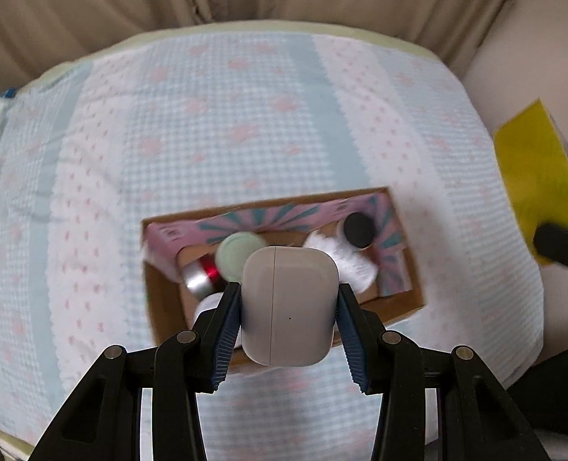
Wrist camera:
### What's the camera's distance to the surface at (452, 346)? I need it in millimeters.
371 millimeters, roughly.

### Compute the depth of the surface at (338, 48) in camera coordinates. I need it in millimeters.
Maybe 531 millimeters.

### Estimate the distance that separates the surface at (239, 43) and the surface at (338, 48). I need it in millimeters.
It comes to 254 millimeters.

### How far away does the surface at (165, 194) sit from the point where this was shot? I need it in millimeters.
Estimated at 375 millimeters.

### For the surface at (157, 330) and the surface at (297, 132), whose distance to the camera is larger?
the surface at (297, 132)

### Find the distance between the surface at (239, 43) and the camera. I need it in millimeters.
487 millimeters or so.

